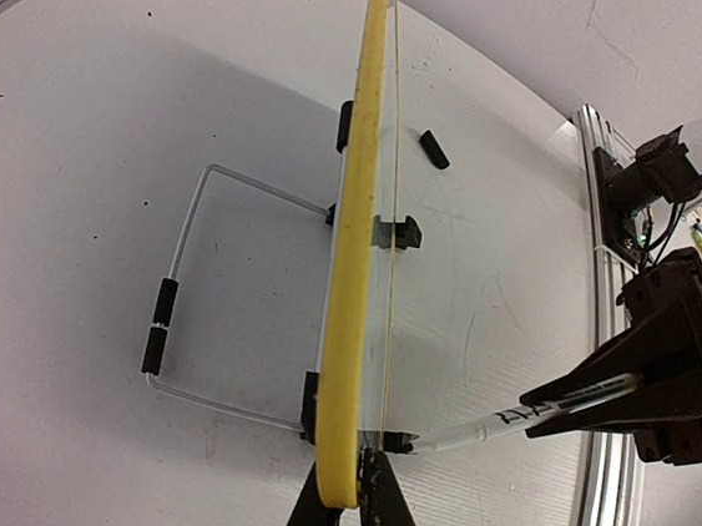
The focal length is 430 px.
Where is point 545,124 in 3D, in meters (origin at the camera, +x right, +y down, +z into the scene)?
(0.285, -0.202, 0.554)

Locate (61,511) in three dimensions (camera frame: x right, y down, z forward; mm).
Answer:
(-159, 138, 169)

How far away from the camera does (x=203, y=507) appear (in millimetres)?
205

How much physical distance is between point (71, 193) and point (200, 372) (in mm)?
151

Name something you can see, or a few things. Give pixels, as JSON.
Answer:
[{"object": "wire stand", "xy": [166, 301]}]

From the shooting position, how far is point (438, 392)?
29.9 cm

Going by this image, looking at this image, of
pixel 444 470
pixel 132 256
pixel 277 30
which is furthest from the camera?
pixel 277 30

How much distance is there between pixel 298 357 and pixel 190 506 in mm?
117

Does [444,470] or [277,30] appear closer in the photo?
[444,470]

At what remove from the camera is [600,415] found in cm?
14.4

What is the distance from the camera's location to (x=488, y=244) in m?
0.387

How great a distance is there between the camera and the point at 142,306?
23.9 cm

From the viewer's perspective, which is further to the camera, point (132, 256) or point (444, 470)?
point (444, 470)

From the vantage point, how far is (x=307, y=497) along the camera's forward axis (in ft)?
0.241

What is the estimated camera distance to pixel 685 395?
0.133m

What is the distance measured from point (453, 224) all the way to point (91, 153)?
12.09 inches

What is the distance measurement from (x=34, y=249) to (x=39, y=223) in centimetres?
1.9

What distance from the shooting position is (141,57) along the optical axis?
0.314 meters
